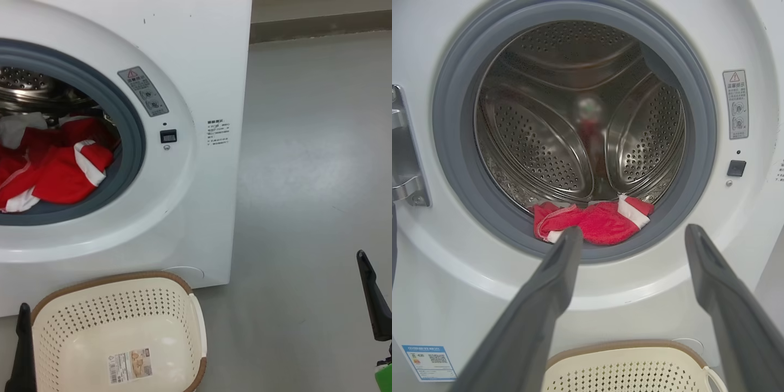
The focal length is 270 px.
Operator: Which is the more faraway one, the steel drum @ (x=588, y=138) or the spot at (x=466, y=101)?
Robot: the steel drum @ (x=588, y=138)
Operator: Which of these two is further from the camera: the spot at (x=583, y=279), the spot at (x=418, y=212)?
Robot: the spot at (x=583, y=279)
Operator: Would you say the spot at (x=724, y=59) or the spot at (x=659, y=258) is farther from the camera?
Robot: the spot at (x=659, y=258)
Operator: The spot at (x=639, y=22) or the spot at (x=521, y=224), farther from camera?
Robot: the spot at (x=521, y=224)
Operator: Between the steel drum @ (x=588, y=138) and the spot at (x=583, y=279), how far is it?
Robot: 37.1 centimeters
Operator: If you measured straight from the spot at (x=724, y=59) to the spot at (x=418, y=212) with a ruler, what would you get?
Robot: 39.5 centimeters
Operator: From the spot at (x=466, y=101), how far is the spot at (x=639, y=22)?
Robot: 19.6 centimeters
